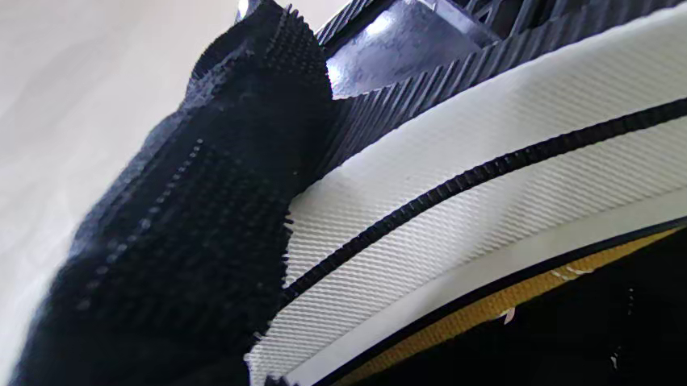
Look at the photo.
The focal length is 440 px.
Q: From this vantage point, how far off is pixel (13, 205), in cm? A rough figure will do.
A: I'd estimate 56cm.
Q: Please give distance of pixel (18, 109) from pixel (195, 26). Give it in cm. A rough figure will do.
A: Approximately 26cm.
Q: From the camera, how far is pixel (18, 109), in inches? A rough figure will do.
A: It's 25in away.
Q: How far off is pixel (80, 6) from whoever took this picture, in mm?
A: I'd estimate 710mm.
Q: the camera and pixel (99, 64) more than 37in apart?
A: nope
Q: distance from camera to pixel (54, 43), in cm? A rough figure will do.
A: 68cm or so.
